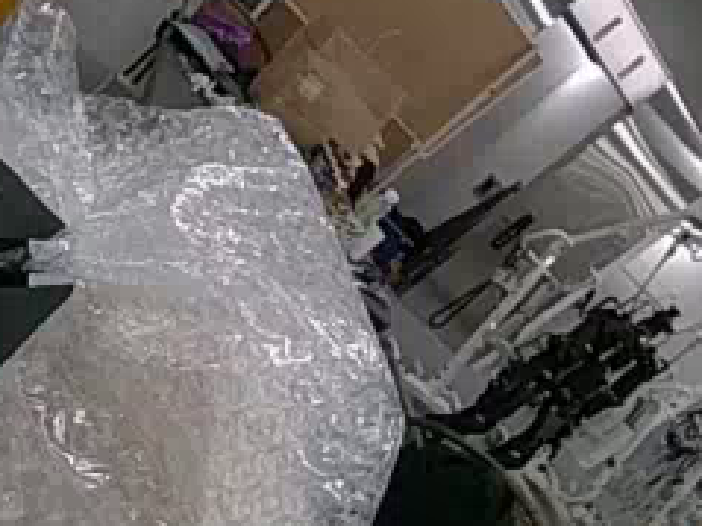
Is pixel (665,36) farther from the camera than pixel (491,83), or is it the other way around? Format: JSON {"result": "pixel (665,36)"}
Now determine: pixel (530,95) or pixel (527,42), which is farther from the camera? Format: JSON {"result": "pixel (530,95)"}
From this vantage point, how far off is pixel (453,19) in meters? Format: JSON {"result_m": 3.40}
